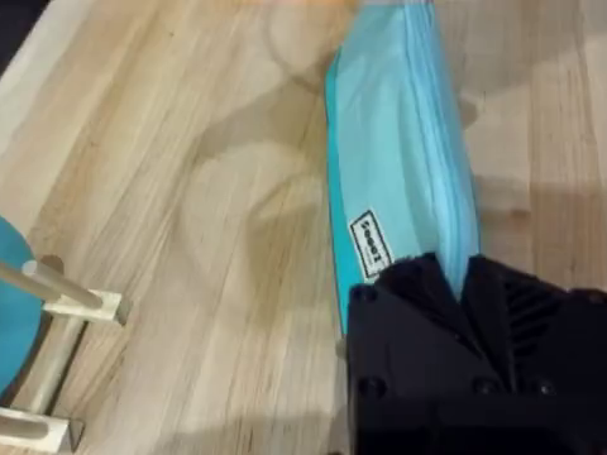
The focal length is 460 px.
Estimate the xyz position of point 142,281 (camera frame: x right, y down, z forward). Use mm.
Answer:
(-97, 33, 289)

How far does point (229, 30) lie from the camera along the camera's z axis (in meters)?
0.386

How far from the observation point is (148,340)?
0.271 m

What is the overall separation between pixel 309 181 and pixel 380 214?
11.2 cm

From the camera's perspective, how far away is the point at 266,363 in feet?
0.844

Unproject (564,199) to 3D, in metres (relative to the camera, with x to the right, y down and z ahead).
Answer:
(0.168, -0.018, 0.284)

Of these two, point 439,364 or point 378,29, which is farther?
point 378,29

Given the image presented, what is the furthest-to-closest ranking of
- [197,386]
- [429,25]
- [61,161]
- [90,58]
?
[90,58] → [61,161] → [197,386] → [429,25]

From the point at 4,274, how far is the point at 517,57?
36.2 cm

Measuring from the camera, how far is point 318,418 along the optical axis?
0.789 feet

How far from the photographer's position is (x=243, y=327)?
26.8cm

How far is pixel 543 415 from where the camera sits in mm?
99

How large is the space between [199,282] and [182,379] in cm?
5.7

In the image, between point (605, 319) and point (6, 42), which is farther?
point (6, 42)

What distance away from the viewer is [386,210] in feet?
0.665

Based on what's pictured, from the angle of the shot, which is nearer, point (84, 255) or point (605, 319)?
point (605, 319)

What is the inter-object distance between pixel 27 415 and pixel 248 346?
4.42 inches

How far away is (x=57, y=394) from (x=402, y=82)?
0.803 feet

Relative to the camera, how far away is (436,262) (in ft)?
0.571

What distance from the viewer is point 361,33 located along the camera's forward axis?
0.247 m

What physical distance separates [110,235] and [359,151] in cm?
17.8

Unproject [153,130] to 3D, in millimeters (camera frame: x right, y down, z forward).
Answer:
(-108, -70, 344)

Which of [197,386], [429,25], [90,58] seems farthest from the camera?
[90,58]
